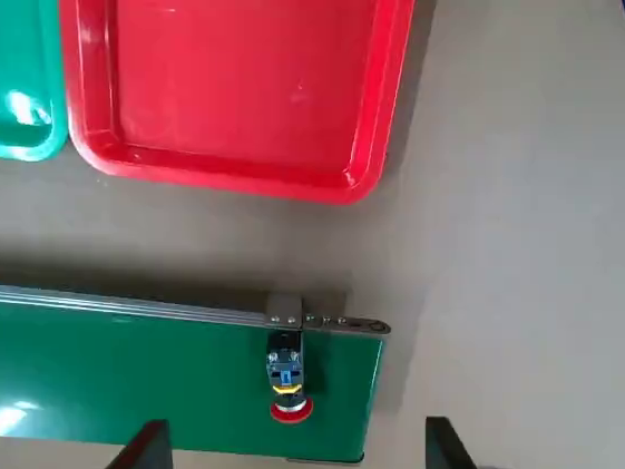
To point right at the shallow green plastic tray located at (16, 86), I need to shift 25.5cm to the left and 18.5cm up.
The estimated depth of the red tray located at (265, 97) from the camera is 37.3cm.
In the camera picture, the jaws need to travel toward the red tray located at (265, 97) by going up.
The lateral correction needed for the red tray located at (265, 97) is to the left.
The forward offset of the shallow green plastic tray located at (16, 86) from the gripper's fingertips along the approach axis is 23.0cm.
